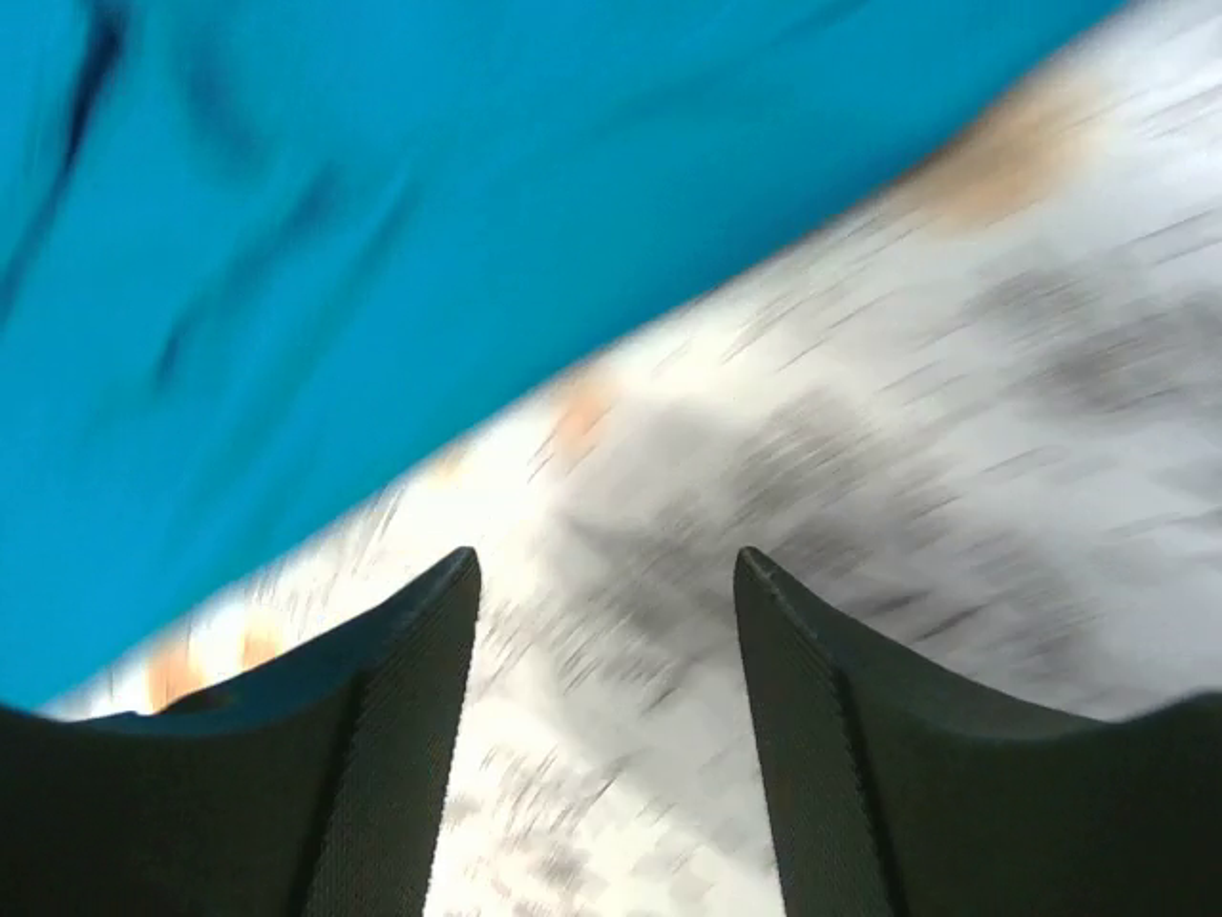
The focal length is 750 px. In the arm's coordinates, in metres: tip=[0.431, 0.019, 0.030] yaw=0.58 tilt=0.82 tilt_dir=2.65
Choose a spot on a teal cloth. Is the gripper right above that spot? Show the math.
Teal cloth: at (308, 230)
Spot straight below the gripper: (644, 541)
Gap right in the image ≈ -0.094 m
Gap up in the image ≈ 0.071 m
Image right, in the arm's axes = (cos(yaw), sin(yaw)) = (cos(0.58), sin(0.58)) = (0.836, 0.548)
Image up, in the arm's axes = (-sin(yaw), cos(yaw)) = (-0.548, 0.836)
Move = gap right × image right + gap up × image up = -0.094 × (0.836, 0.548) + 0.071 × (-0.548, 0.836) = (-0.117, 0.008) m
New position = tip + move = (0.431, 0.019) + (-0.117, 0.008) = (0.314, 0.027) m
Length of the move = √((-0.117)² + 0.008²) = 0.117 m
Lined up (within 0.02 m)? 0.117 ≥ 0.02, so no
